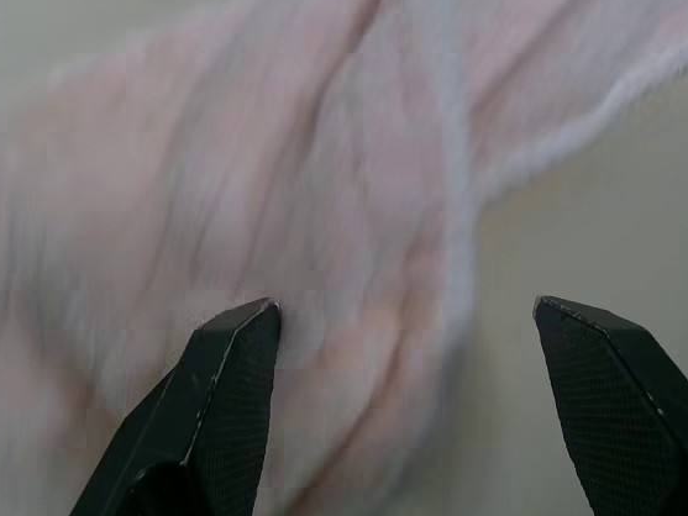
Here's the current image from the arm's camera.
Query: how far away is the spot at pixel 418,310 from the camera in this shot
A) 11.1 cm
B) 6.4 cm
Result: A) 11.1 cm
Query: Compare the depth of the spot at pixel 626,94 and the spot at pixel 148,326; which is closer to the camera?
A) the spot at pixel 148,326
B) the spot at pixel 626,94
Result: A) the spot at pixel 148,326
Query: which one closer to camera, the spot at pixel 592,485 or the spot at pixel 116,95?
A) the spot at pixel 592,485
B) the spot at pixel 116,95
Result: A) the spot at pixel 592,485
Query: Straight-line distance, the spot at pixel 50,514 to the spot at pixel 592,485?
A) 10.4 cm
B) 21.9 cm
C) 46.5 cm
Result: A) 10.4 cm
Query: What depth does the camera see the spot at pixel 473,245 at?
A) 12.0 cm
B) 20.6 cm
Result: A) 12.0 cm
